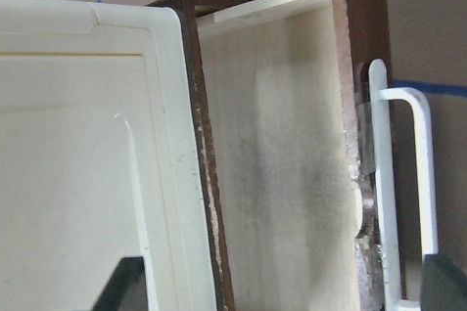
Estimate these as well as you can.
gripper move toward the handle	right by 0.09m / down by 0.11m / forward by 0.15m
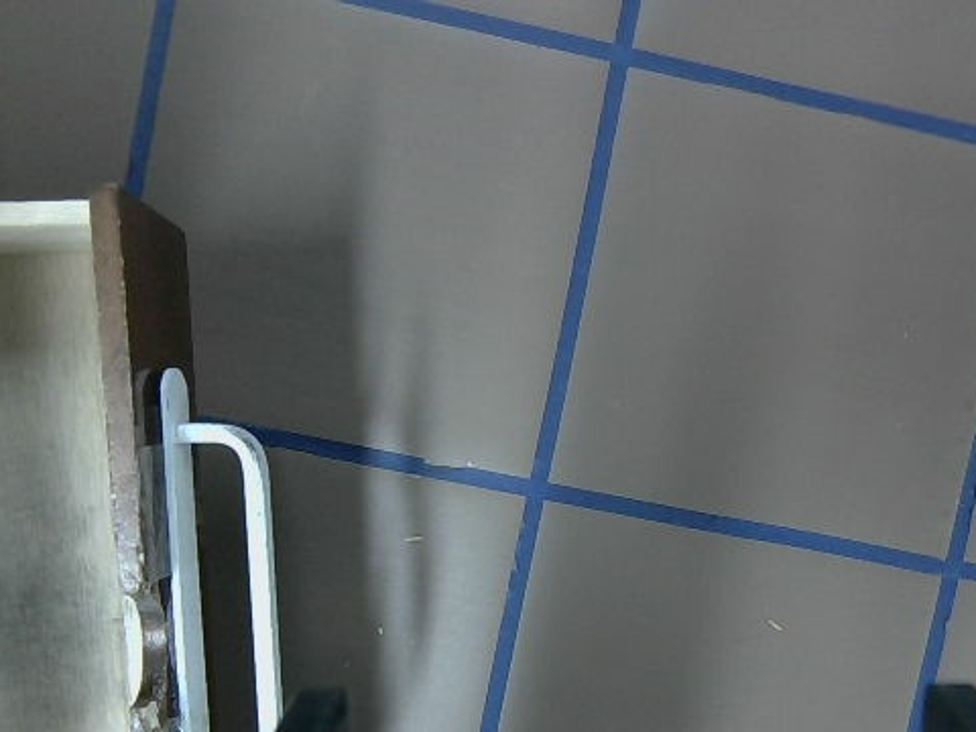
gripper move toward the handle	left by 0.16m / up by 0.03m / forward by 0.20m
